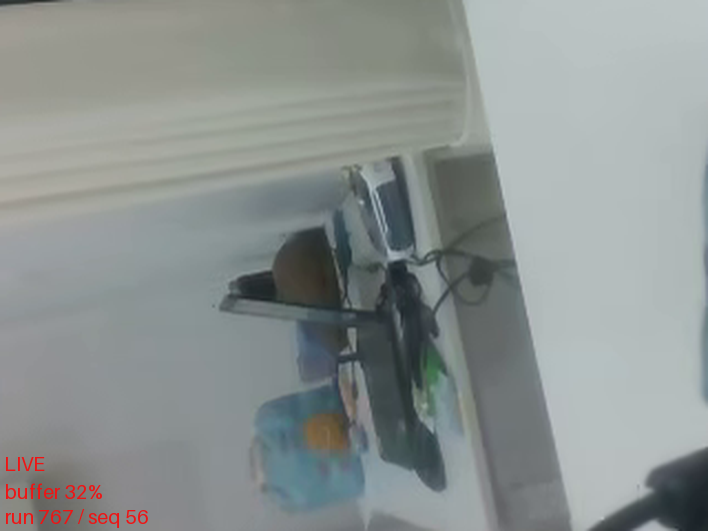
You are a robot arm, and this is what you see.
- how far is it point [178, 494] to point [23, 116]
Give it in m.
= 2.67
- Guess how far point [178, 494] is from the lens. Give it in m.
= 3.59
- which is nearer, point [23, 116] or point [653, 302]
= point [653, 302]
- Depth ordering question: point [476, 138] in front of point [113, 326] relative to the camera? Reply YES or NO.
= YES
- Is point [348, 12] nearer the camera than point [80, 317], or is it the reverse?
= point [348, 12]
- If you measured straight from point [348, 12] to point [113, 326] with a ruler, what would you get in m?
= 2.55
